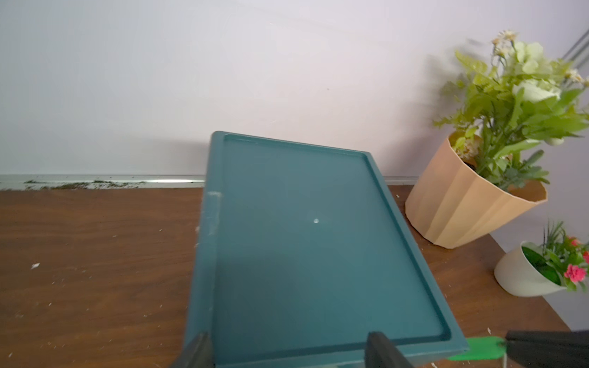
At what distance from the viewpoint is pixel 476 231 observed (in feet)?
1.573

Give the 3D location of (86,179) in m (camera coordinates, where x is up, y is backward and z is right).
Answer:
(0.007, -0.417, -0.376)

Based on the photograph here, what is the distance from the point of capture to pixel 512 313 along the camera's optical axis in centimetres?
47.9

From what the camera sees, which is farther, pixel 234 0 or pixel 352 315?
pixel 234 0

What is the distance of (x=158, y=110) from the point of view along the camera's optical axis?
1.250ft

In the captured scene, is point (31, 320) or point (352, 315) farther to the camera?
point (31, 320)

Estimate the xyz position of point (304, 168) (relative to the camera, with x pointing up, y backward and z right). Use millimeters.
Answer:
(13, -238, 10)

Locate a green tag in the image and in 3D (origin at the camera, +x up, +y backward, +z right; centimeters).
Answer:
[475,348], at (-11.9, -17.7, 13.9)

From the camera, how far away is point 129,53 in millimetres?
323

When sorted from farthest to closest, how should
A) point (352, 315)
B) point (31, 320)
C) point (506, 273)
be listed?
point (506, 273), point (31, 320), point (352, 315)

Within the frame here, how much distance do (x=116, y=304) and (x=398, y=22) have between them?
566mm

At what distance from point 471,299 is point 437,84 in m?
0.408

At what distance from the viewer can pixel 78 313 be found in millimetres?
285

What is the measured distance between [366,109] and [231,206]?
0.393 m

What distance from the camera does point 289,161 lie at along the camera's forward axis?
0.240 m

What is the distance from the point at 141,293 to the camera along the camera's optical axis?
1.049ft

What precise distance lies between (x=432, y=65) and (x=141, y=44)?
1.563 ft

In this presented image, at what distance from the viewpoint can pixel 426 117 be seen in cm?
54.3
